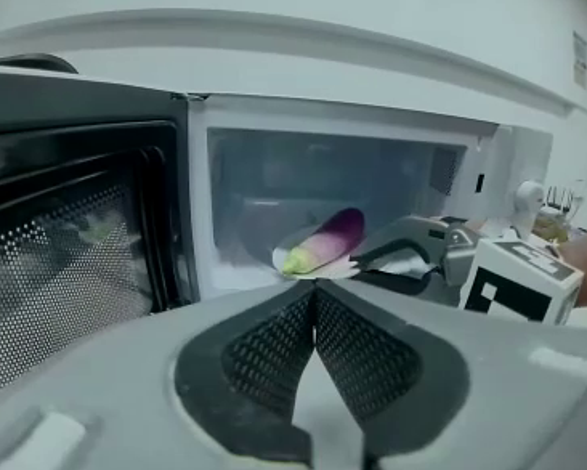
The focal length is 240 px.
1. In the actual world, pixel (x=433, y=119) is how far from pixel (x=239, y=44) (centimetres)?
Roughly 123.7 cm
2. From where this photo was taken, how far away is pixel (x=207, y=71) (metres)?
Roughly 1.045 m
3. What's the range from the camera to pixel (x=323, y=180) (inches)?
Roughly 20.3 in
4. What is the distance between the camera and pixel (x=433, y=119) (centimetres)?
Roughly 20.5 cm
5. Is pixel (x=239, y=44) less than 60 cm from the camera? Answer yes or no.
No
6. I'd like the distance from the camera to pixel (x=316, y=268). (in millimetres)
Roughly 285 mm
